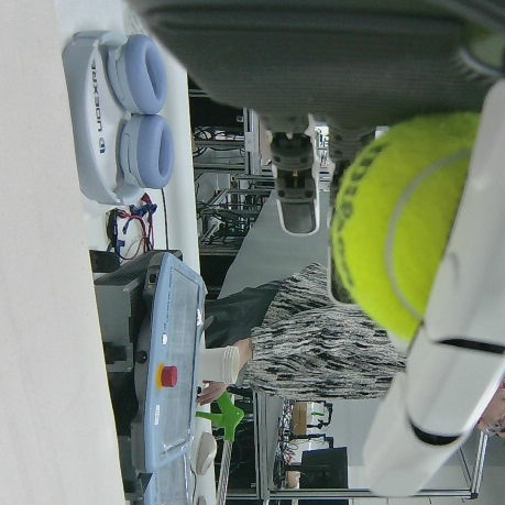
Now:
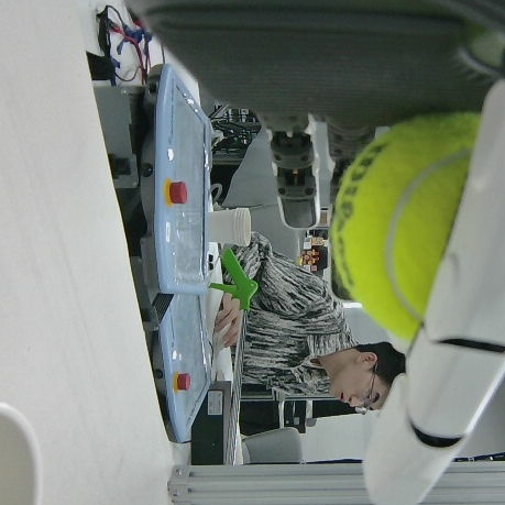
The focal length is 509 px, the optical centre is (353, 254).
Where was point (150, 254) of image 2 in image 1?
[139, 438]
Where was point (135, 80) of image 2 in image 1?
[138, 254]
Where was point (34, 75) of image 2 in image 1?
[49, 341]
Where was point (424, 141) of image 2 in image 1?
moved
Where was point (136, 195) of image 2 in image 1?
[130, 378]
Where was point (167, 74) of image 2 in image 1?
[167, 263]
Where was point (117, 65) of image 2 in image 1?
[121, 244]
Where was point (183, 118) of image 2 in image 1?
[179, 292]
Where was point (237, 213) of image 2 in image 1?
[225, 354]
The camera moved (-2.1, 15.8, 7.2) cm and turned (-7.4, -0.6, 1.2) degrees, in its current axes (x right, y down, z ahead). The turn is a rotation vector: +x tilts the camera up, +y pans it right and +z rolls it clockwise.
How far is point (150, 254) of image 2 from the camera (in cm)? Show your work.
Match in image 1: (139, 438)
Lens distortion: small
Without the rotation = (139, 438) rotated by (7.4, 0.6, -1.2) degrees = (156, 370)
Parallax in y = 370 - 254 = 116 px
Pixels from centre = 370 - 254 = 116 px
Depth = (focal length · move down - pixels from centre · move ahead) / parallax = (509 · 15.8 - 116 · 7.2) / 116 = (8042.2 - 835.2) / 116 = 7207 / 116 = 62.1 cm
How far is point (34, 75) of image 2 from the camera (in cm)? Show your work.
Match in image 1: (49, 341)
Lens distortion: small
Without the rotation = (49, 341) rotated by (7.4, 0.6, -1.2) degrees = (62, 280)
Parallax in y = 280 - 75 = 205 px
Pixels from centre = 280 - 254 = 26 px
Depth = (focal length · move down - pixels from centre · move ahead) / parallax = (509 · 15.8 - 26 · 7.2) / 205 = (8042.2 - 187.2) / 205 = 7855 / 205 = 38.3 cm
